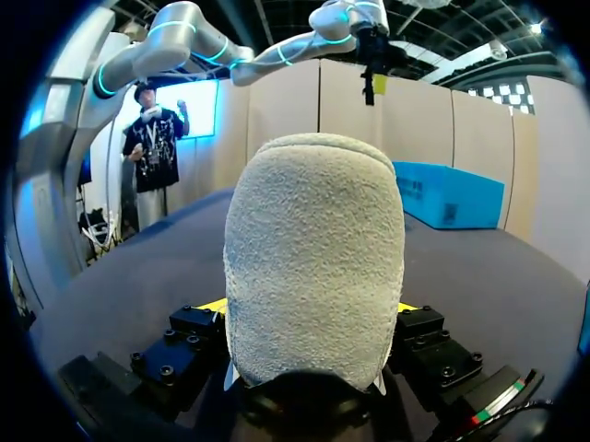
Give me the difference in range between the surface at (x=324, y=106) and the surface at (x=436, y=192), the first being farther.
approximately 1.07 m
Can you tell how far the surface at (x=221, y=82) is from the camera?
approximately 1.47 m
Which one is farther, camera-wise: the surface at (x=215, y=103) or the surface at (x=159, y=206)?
the surface at (x=215, y=103)
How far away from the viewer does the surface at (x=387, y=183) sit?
approximately 0.06 m
